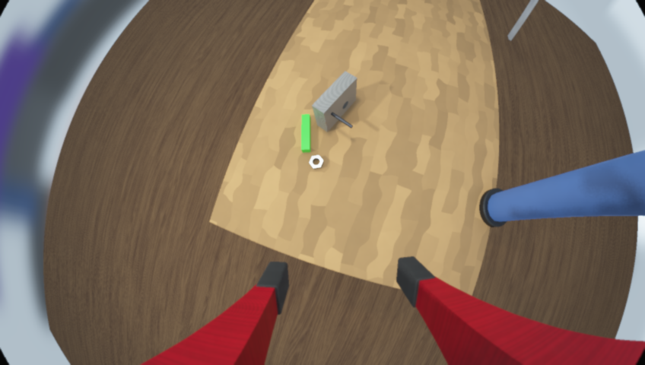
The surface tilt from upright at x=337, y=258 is 90 deg.
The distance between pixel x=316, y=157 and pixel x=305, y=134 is 6 cm.
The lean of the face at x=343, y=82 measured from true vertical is 90 deg.
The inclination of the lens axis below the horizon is 77 deg.
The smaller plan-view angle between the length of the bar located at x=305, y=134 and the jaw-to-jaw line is 90 deg.
